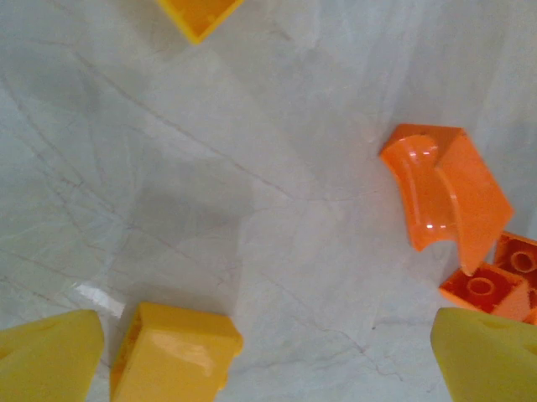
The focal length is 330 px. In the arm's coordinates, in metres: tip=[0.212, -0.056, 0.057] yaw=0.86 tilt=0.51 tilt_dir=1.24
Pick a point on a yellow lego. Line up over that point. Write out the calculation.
Yellow lego: pixel (178, 351)
Going straight down, the gripper lands at: (214, 266)
Error right in the picture ≈ -0.019 m
Error up in the picture ≈ -0.022 m
Picture right, in the arm's axes = (cos(yaw), sin(yaw)) = (cos(0.86), sin(0.86)) = (0.652, 0.758)
Picture up, in the arm's axes = (-sin(yaw), cos(yaw)) = (-0.758, 0.652)
Move = error right × picture right + error up × picture up = -0.019 × (0.652, 0.758) + (-0.022) × (-0.758, 0.652) = (0.004, -0.029) m
New position = tip + move = (0.212, -0.056) + (0.004, -0.029) = (0.216, -0.085) m
Distance to move = √(0.004² + (-0.029)²) = 0.029 m
Lined up already (within 0.02 m)? 0.029 ≥ 0.02, so no
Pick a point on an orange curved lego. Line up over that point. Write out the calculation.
Orange curved lego: pixel (454, 200)
Going straight down, the gripper lands at: (214, 266)
Error right in the picture ≈ 0.092 m
Error up in the picture ≈ 0.022 m
Picture right, in the arm's axes = (cos(yaw), sin(yaw)) = (cos(0.86), sin(0.86)) = (0.652, 0.758)
Picture up, in the arm's axes = (-sin(yaw), cos(yaw)) = (-0.758, 0.652)
Move = error right × picture right + error up × picture up = 0.092 × (0.652, 0.758) + 0.022 × (-0.758, 0.652) = (0.043, 0.084) m
New position = tip + move = (0.212, -0.056) + (0.043, 0.084) = (0.255, 0.028) m
Distance to move = √(0.043² + 0.084²) = 0.094 m
Lined up already (within 0.02 m)? 0.094 ≥ 0.02, so no
